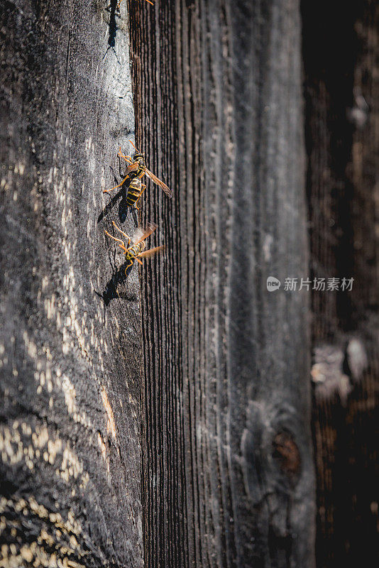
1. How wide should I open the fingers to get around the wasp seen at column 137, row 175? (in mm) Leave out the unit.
13
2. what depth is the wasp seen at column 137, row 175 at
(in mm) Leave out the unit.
142
